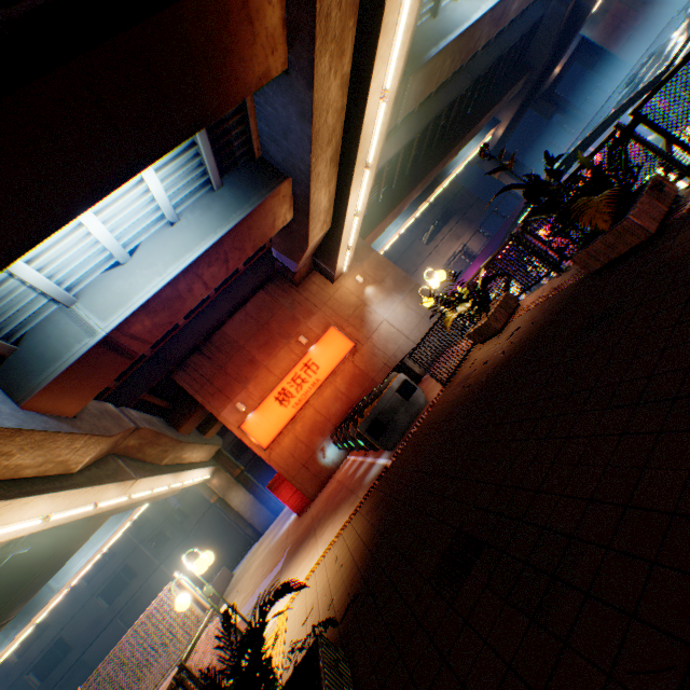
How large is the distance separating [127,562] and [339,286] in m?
36.4

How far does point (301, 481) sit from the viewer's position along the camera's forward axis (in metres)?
15.7

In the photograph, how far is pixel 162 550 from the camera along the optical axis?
117 feet

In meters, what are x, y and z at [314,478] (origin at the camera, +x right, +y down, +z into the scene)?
(-1.41, 6.09, 15.78)

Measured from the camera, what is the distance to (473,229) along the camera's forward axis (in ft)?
170

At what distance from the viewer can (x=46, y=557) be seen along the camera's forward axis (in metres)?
16.6

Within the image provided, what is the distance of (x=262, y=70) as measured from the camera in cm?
750

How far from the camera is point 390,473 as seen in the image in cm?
740

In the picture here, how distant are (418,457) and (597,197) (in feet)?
16.1

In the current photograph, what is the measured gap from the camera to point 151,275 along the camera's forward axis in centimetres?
968

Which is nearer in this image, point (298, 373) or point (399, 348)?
point (298, 373)

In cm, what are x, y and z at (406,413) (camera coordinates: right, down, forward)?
(165, 182, 920)

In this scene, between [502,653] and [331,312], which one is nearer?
[502,653]

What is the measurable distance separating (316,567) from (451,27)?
19908mm

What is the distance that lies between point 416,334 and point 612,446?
1605cm

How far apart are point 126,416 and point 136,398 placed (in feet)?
6.20

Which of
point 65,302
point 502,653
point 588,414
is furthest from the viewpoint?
point 65,302

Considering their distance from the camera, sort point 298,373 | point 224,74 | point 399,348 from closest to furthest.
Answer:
point 224,74 → point 298,373 → point 399,348

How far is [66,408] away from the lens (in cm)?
973

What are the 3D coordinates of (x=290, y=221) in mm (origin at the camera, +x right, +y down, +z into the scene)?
(-2111, -4786, 13375)

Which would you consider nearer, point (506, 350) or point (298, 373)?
point (506, 350)

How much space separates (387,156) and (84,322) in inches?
773

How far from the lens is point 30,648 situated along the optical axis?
3162 centimetres
